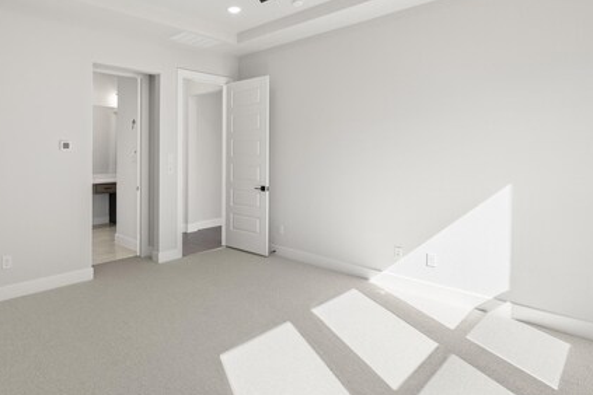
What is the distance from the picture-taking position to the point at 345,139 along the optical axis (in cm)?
463

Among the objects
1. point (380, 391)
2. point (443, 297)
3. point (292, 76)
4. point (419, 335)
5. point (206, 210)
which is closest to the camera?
point (380, 391)

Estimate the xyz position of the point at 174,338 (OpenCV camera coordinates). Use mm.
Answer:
(-914, 1036, 2903)

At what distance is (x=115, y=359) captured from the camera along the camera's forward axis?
8.39ft

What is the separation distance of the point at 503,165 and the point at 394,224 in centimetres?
116

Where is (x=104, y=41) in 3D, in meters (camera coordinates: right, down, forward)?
(-2.09, -1.70, 3.95)

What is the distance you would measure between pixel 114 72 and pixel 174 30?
3.18 ft

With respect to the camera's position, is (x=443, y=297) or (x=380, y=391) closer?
(x=380, y=391)

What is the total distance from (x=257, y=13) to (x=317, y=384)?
11.9 feet

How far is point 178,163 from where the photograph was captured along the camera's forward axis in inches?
196

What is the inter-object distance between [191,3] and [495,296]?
391cm

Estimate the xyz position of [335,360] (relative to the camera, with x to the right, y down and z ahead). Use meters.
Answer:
(0.23, 1.07, 2.77)

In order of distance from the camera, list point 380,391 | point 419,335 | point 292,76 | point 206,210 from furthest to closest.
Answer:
point 206,210 → point 292,76 → point 419,335 → point 380,391

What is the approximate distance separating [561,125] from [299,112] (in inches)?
104

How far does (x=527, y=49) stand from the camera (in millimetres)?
3433

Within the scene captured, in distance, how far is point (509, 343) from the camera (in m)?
3.19

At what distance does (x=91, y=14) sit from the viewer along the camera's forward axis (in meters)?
3.52

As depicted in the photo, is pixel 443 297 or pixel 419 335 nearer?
pixel 419 335

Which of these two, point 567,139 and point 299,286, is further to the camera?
point 299,286

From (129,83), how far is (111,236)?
2.50 m

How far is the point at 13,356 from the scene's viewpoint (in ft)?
8.11

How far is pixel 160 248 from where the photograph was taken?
479cm

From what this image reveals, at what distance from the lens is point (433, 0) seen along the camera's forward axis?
3825 mm
